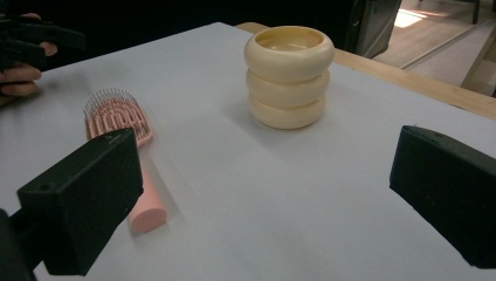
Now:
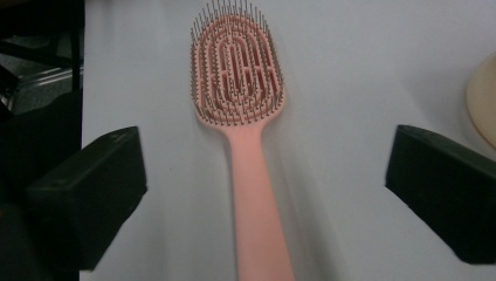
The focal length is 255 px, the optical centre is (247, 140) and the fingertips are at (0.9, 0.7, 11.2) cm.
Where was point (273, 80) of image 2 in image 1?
[143, 126]
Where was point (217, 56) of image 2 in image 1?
[104, 122]
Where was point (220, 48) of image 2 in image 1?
[106, 118]
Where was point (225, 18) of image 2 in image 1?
[107, 102]
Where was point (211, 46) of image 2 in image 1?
[99, 118]
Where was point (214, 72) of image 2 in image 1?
[104, 130]
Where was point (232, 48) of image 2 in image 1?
[114, 116]
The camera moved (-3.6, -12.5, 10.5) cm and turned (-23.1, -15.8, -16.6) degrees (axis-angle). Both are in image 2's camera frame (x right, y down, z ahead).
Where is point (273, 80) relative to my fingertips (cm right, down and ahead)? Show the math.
In image 1: (143, 126)
Lens distortion: small
Corrected for the turn = (143, 126) rotated by (23.1, 15.8, 16.6) degrees = (235, -2)
Parallax in y = -2 - 80 = -82 px
Pixels from centre = -2 - 140 = -142 px
Depth = (focal length * move down - pixels from centre * move ahead) / parallax = (255 * (-12.5) - (-142) * 10.5) / (-82) = (-3187.5 - (-1491)) / (-82) = -1696.5 / (-82) = 20.7 cm
Right of the camera = (x - centre x) * depth / focal length = (273 - 247) * 20.7 / 255 = 2.1 cm
Down from the camera = (y - centre y) * depth / focal length = (80 - 140) * 20.7 / 255 = -4.9 cm
Offset = (right, down, depth) - fingertips = (2.1, -4.9, 20.7) - (0.9, 0.7, 11.2) = (1.2, -5.6, 9.5) cm
Between the fingers? no
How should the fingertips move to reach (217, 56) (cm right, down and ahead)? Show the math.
In image 1: (104, 122)
Lens distortion: small
Corrected for the turn = (104, 122) rotated by (23.1, 15.8, 16.6) degrees = (199, -15)
Parallax in y = -15 - 56 = -71 px
Pixels from centre = -15 - 140 = -155 px
Depth = (focal length * move down - pixels from centre * move ahead) / parallax = (255 * (-12.5) - (-155) * 10.5) / (-71) = (-3187.5 - (-1627.5)) / (-71) = -1560 / (-71) = 22.0 cm
Right of the camera = (x - centre x) * depth / focal length = (217 - 247) * 22.0 / 255 = -2.6 cm
Down from the camera = (y - centre y) * depth / focal length = (56 - 140) * 22.0 / 255 = -7.2 cm
Offset = (right, down, depth) - fingertips = (-2.6, -7.2, 22.0) - (0.9, 0.7, 11.2) = (-3.5, -7.9, 10.8) cm
Between the fingers? no
